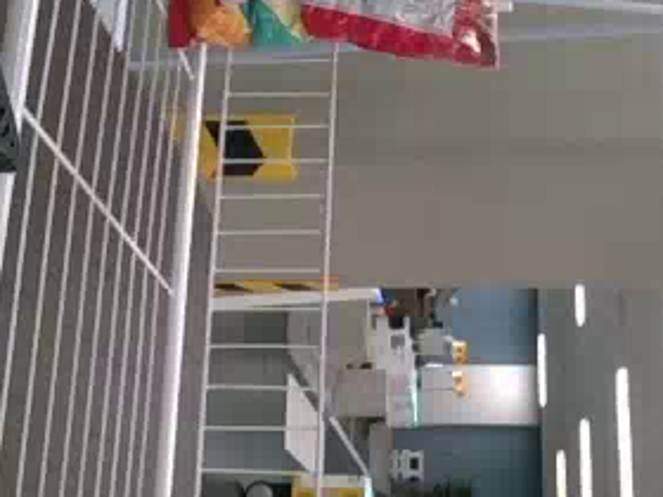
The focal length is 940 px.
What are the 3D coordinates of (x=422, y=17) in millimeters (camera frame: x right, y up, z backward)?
(61, 151, -632)

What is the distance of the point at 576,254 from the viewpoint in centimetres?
220.2

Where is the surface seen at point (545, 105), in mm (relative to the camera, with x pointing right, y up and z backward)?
(402, 266, -1773)

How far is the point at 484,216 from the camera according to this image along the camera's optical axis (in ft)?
6.665

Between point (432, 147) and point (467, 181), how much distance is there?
0.144m

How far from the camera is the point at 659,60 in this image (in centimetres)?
177.3

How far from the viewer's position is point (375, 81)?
1.843 meters

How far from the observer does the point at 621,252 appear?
85.64 inches

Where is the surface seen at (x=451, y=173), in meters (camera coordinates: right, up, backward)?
(0.237, 0.144, -1.865)

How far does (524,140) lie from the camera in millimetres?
1755

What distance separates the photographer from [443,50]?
0.641 m

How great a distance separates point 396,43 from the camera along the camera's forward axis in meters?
0.638

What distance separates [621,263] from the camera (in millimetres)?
2236
